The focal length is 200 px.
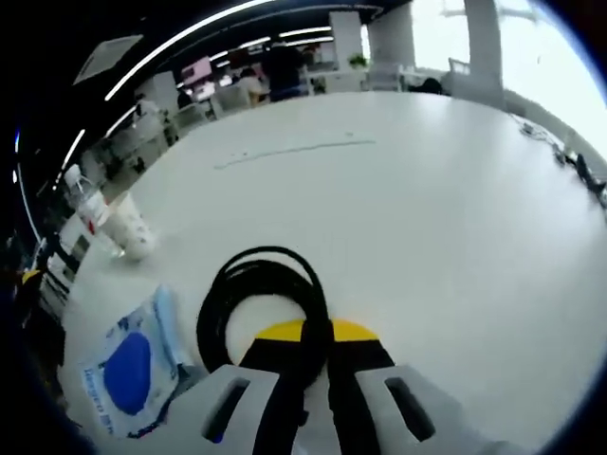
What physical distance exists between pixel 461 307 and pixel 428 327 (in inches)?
1.27

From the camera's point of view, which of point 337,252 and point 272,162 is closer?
point 337,252

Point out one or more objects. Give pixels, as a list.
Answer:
- coiled black cable (261, 284)

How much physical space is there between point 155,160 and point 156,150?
0.30 metres

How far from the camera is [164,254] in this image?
0.20 metres

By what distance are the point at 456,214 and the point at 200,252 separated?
0.27 meters

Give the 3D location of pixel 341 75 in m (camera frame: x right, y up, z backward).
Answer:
(0.406, 2.179, -2.178)

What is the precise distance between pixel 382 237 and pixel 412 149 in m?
0.20

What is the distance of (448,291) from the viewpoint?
12.1 cm

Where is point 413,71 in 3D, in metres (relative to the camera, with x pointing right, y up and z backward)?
(1.375, 2.191, -1.849)

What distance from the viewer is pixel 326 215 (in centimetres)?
19.8

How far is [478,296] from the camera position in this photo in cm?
11.1

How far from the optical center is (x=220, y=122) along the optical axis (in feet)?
2.29

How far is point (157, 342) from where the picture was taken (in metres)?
0.11

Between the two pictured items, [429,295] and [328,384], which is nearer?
[328,384]

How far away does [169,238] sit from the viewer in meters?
0.22

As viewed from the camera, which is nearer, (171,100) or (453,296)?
(453,296)

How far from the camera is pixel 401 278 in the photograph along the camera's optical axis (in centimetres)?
13.8
